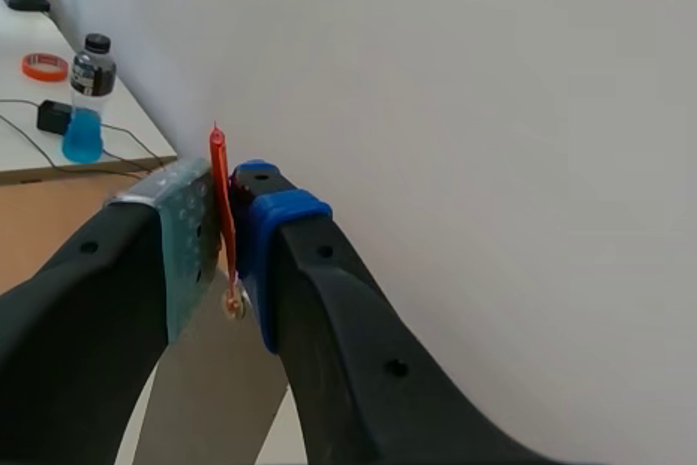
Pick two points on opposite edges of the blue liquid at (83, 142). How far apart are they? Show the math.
Physical size ≈ 9.4 cm
Endpoints: (83, 108), (83, 162)
Size in the image = 162 - 108 = 54 px
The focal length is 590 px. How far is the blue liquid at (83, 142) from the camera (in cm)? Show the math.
Depth = focal length · physical size / size in the image = 590 · 9.4 / 54 = 102.7 cm
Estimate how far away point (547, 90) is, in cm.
56.7
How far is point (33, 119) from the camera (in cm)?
107.7
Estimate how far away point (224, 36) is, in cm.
98.7
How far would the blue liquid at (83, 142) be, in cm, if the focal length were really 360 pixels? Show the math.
Depth = focal length · physical size / size in the image = 360 · 9.4 / 54 = 62.7 cm
